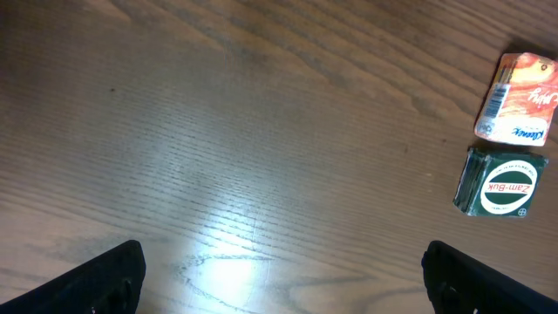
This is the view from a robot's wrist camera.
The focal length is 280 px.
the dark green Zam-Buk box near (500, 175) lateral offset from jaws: right: 20.2 cm
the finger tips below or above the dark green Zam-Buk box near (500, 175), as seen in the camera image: below
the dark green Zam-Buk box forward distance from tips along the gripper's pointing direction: 15.4 cm
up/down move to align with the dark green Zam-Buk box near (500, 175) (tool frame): down: 5.6 cm
